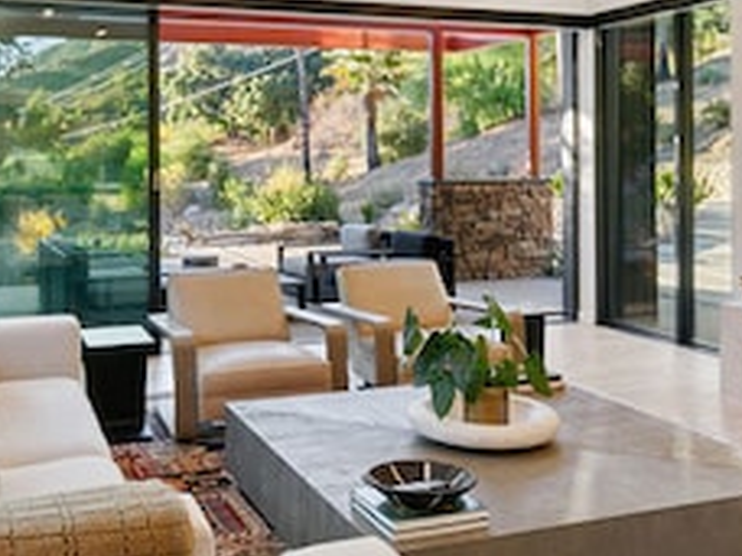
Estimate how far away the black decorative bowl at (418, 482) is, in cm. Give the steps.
Endpoints: (363, 482), (475, 482)
True span ≈ 29.2 cm
Span in pixels = 475 − 363 = 112 px
Focal length ≈ 940 px
Depth = focal length × true span ÷ span in pixels = 940 × 29.2 ÷ 112 = 245.1 cm
